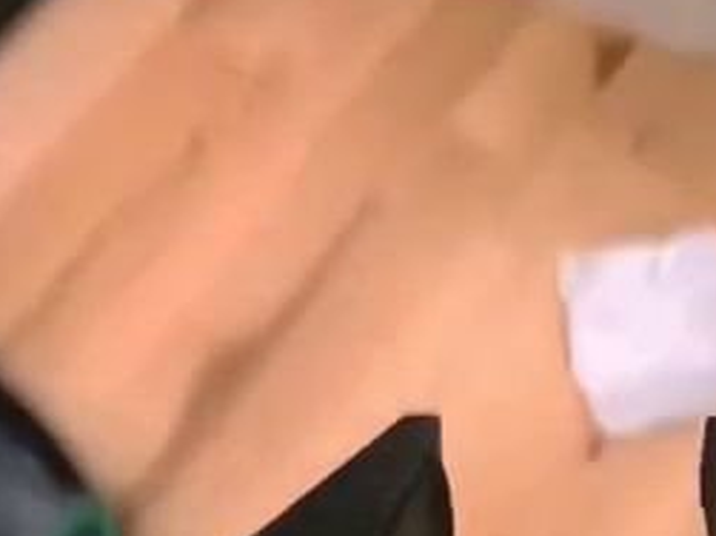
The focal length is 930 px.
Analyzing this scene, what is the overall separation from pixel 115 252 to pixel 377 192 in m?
0.116

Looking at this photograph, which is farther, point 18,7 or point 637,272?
point 18,7

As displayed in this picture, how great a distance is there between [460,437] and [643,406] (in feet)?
0.256

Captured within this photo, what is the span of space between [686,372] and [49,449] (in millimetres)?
265

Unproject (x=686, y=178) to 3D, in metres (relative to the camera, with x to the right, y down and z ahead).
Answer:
(0.146, -0.040, 0.396)

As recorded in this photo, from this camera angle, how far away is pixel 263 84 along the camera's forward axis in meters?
0.428

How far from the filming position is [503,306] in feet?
1.291

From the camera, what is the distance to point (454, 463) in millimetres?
382

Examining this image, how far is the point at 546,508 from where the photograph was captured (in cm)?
37.3

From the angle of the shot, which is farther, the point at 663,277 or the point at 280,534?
the point at 663,277

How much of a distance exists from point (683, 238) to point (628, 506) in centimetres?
11.7

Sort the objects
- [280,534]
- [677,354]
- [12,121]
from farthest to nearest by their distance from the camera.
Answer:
[12,121] → [677,354] → [280,534]

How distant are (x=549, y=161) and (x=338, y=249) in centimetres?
10.1

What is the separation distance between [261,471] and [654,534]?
16.5 centimetres

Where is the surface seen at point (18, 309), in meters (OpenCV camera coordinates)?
(-0.142, 0.018, 0.417)

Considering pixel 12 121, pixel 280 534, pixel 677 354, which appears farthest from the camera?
pixel 12 121

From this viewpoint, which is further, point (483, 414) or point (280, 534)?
point (483, 414)

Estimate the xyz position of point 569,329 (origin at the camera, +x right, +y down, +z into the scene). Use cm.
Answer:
(9.1, 2.6, 38.6)

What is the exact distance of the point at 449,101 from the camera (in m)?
0.416

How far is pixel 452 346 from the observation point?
39.3cm

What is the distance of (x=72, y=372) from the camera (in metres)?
0.409

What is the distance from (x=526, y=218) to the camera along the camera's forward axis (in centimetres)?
40.1

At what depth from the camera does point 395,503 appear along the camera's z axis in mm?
79
